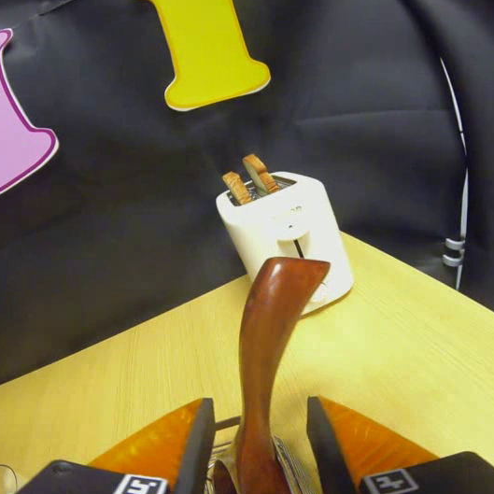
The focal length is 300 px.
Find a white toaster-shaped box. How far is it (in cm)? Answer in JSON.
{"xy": [280, 226], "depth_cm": 29.0}
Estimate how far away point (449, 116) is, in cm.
34.8
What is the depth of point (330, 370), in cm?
27.5
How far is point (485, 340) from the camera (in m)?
0.221
